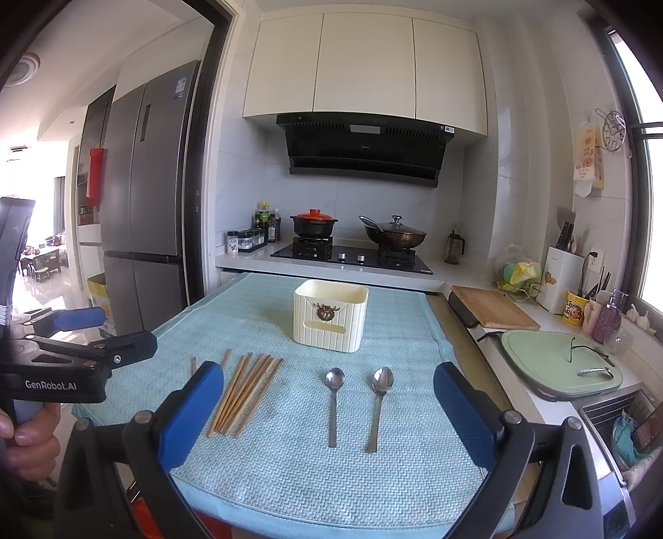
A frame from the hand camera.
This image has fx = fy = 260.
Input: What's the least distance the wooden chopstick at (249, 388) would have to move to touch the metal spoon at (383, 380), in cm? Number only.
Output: 21.0
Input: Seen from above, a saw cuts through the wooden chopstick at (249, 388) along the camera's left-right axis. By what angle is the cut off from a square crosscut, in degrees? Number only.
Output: 9
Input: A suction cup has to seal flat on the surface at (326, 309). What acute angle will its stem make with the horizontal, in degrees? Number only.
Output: 2
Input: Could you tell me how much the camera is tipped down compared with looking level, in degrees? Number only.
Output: 15
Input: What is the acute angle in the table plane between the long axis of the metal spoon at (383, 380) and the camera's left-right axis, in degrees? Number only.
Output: 71
